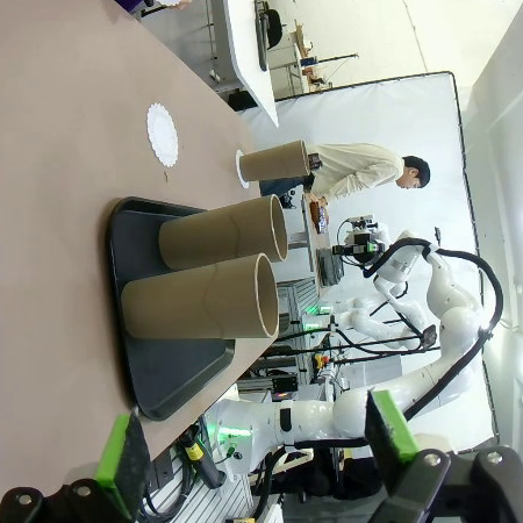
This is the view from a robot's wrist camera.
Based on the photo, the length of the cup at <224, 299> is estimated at 6.5 in.
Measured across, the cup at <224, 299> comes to 2.8 in.
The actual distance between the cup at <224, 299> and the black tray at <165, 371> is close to 7.3 in.
